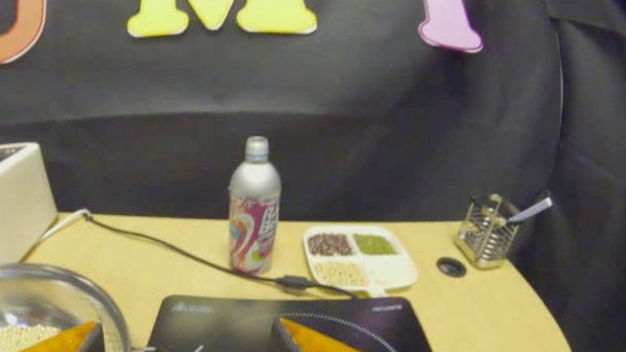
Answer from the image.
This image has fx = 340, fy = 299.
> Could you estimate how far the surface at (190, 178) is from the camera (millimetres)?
Approx. 654 mm.
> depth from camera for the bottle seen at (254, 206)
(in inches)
Approx. 15.8 in.
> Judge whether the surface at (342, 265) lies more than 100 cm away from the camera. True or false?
False.
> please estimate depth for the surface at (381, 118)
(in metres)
Approx. 0.695 m.
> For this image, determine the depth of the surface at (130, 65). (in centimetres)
Approx. 54.4 cm.
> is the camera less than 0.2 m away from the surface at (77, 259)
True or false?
False.
